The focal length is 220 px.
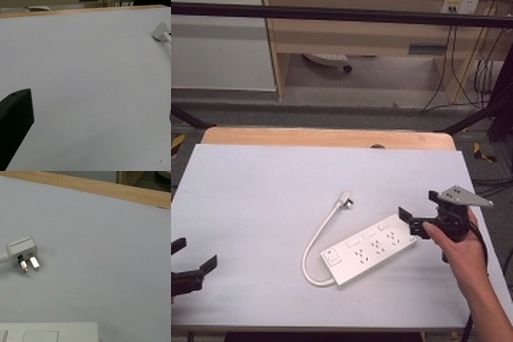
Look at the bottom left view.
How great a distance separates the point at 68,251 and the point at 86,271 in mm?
46

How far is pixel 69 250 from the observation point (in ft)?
0.98

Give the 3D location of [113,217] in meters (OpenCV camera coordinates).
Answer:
(0.044, -0.061, 0.350)

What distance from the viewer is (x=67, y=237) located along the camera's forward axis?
32.1 cm

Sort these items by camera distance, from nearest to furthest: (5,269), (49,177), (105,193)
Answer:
(5,269) < (105,193) < (49,177)

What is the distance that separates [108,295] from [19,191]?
12.29 inches

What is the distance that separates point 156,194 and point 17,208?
0.864ft

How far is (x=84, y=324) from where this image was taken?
7.49 inches

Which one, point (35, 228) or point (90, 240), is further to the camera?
point (35, 228)

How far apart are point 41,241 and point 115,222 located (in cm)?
11.6

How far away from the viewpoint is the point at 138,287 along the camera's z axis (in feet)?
0.81

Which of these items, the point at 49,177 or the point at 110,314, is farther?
the point at 49,177

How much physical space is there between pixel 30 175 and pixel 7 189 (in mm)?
115

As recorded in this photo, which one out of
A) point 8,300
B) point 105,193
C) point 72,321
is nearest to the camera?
point 72,321

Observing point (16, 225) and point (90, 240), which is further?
point (16, 225)

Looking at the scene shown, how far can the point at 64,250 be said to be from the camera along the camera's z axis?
0.30 metres

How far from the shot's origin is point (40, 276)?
26.6 centimetres

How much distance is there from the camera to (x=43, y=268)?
0.28m

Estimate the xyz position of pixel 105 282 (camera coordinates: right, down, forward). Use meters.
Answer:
(0.023, 0.030, 0.253)

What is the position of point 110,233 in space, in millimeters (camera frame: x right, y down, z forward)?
(36, -34, 322)

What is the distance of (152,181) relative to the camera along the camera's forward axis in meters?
1.73

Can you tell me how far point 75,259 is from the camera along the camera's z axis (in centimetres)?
28.6

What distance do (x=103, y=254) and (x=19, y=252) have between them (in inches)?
4.19
